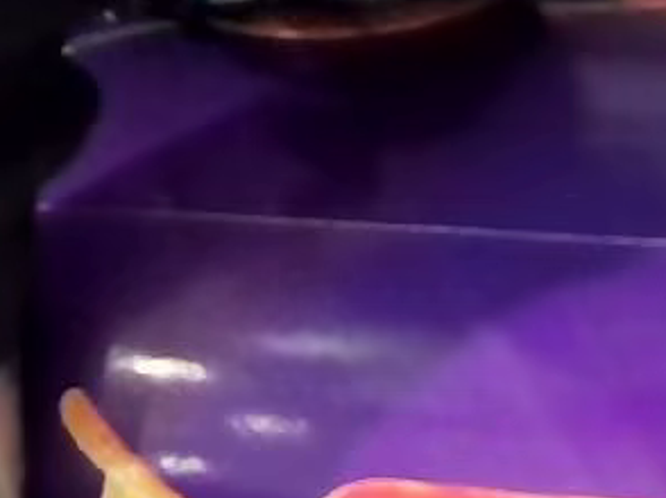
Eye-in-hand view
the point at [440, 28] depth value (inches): 4
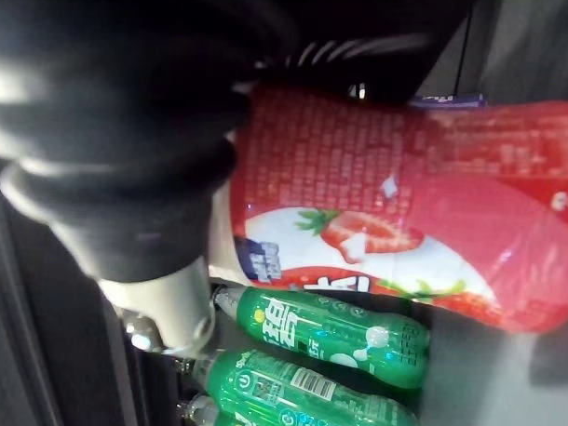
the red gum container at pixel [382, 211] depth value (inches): 3
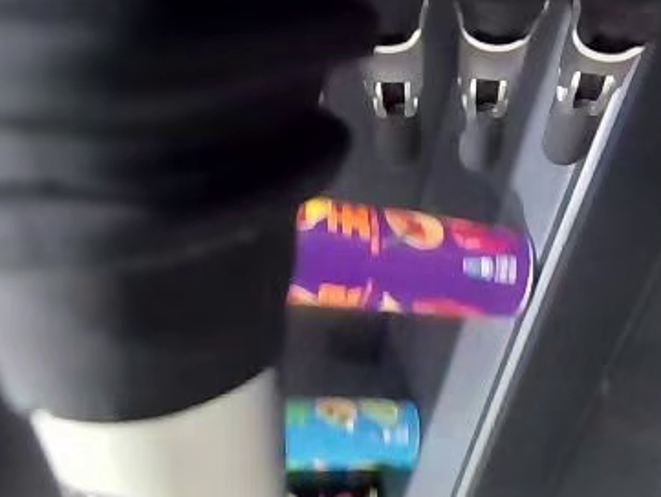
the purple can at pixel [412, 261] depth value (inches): 14
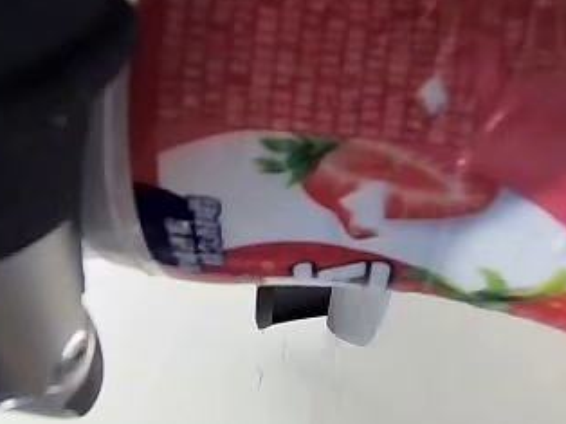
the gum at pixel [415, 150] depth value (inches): 3
